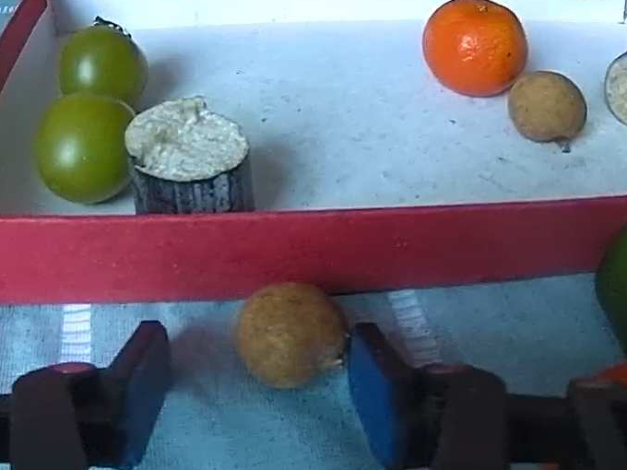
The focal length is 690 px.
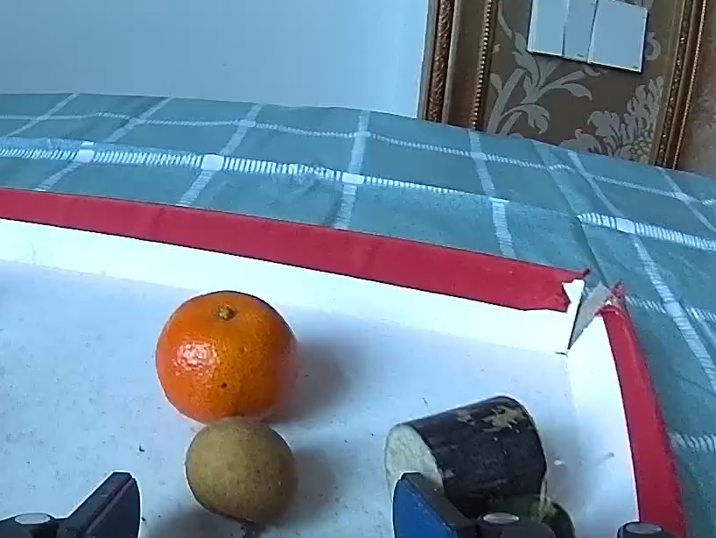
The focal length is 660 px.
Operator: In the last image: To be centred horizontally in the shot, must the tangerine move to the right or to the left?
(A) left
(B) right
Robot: B
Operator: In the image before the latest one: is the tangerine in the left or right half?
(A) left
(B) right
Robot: B
